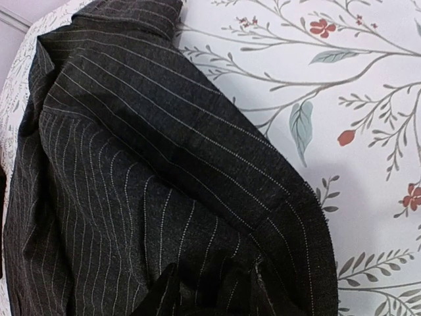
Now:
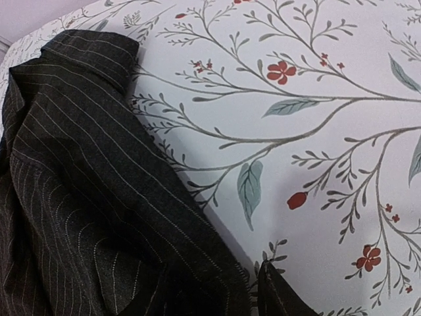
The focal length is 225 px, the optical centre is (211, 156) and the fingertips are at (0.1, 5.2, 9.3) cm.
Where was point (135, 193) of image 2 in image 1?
[187, 128]
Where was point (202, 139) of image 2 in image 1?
[252, 83]
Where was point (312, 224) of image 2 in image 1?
[361, 160]
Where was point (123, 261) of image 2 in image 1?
[178, 196]
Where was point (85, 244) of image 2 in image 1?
[134, 181]
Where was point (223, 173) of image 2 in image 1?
[275, 113]
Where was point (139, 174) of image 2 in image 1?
[191, 111]
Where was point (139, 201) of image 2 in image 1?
[191, 137]
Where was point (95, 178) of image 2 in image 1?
[139, 122]
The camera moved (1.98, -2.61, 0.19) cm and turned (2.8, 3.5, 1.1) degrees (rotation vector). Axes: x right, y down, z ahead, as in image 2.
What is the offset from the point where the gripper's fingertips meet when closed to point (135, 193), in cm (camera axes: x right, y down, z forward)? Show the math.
In image 1: (187, 128)
Lens distortion: small
Without the rotation = (187, 128) rotated by (-2.8, -3.5, -1.1) degrees = (173, 140)
Parallax in y = 140 - 193 = -53 px
Pixels from centre = 140 - 156 = -16 px
Depth = (focal length * move down - pixels from centre * move ahead) / parallax = (225 * (-2.61) - (-16) * 0.19) / (-53) = (-587.25 - (-3.04)) / (-53) = -584.21 / (-53) = 11.0 cm
Right of the camera ≈ -3.9 cm
Down from the camera ≈ 1.9 cm
Offset = (right, down, depth) - fingertips = (-3.9, 1.9, 11.0) - (0.1, 5.2, 9.3) = (-4.0, -3.3, 1.7) cm
If I closed now, would that point be between the fingertips? no
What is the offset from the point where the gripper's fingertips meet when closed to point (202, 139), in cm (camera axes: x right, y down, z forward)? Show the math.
In image 1: (252, 83)
Lens distortion: too large to triangulate
Depth by eye ≈ 12.1 cm
Right of the camera = (x - centre x) * depth / focal length = (202 - 211) * 12.1 / 225 = -0.5 cm
Down from the camera = (y - centre y) * depth / focal length = (139 - 156) * 12.1 / 225 = -0.9 cm
Offset = (right, down, depth) - fingertips = (-0.5, -0.9, 12.1) - (0.1, 5.2, 9.3) = (-0.6, -6.1, 2.8) cm
If I closed now, would that point be between the fingertips? no
